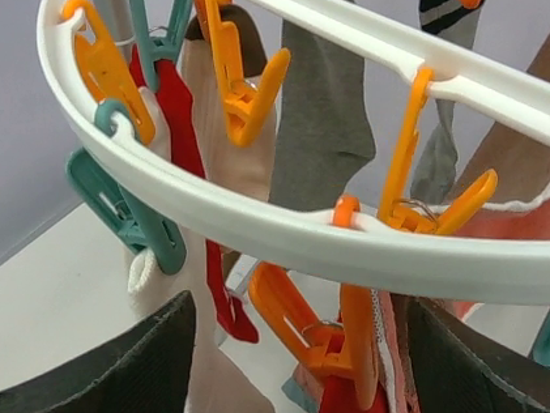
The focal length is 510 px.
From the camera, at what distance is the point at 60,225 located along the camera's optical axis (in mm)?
762

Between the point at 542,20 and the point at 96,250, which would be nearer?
the point at 542,20

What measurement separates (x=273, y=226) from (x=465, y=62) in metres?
0.059

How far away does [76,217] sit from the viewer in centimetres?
77.2

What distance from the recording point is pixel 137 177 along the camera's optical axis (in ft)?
0.401

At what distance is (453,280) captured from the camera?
10.0cm

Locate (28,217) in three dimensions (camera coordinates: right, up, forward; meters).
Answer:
(-0.377, -0.018, 0.801)

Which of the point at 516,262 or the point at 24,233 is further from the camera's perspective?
the point at 24,233

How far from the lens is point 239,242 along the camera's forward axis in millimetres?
115

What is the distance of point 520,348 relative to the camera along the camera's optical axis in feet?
1.826

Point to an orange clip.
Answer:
(340, 333)

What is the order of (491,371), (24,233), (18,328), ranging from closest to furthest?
(491,371)
(18,328)
(24,233)

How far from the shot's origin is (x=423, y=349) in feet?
0.404

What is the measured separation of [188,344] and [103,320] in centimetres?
53.5

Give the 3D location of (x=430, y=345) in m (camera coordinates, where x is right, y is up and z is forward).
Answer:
(0.036, -0.033, 0.116)

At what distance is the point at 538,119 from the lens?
0.359 ft

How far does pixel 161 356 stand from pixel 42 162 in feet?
2.487

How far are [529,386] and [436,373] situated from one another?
0.112ft
